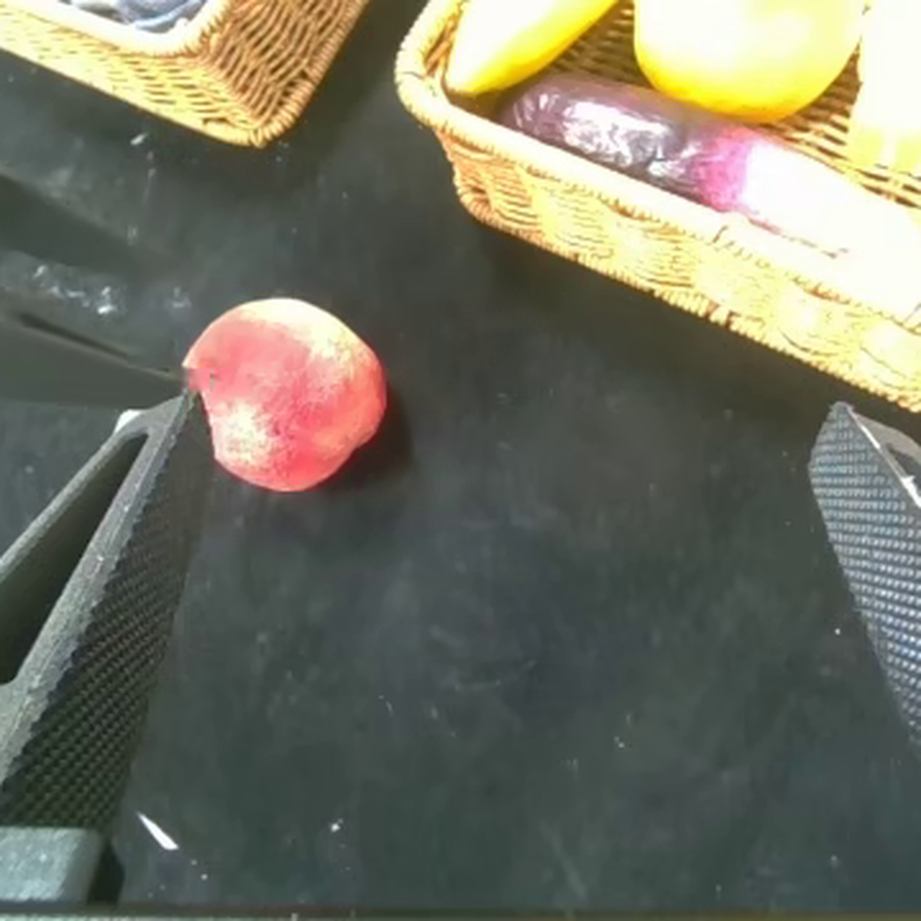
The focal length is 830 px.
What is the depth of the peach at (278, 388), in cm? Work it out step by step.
True size ≈ 6.8 cm
Edges: (212, 322), (349, 459)
Size in pixels = √((349 - 212)² + (459 - 322)²) = 194 px
Distance = focal length × true size / size in pixels = 830 × 6.8 / 194 = 29.1 cm
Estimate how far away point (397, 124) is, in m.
0.366
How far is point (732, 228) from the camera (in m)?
0.231
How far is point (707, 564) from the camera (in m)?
0.275
